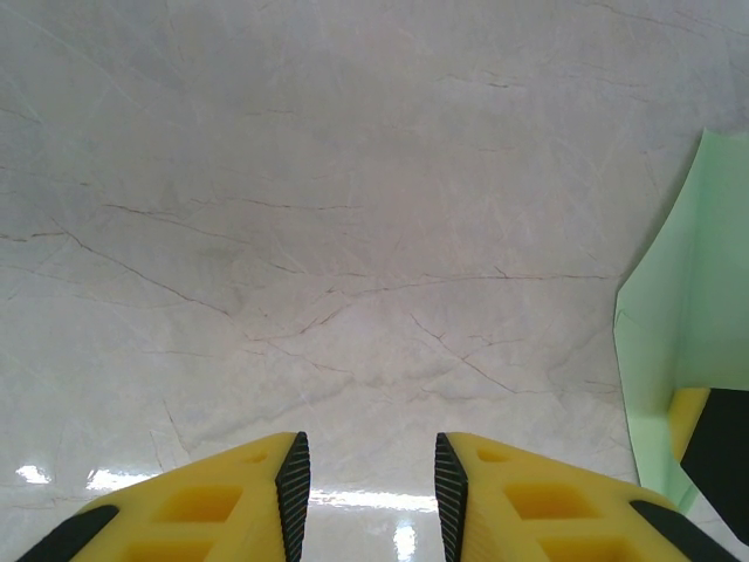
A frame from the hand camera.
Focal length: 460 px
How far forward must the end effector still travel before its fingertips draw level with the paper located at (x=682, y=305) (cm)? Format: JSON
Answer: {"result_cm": 12.8}
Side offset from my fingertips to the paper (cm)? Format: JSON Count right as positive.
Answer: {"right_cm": 15.4}
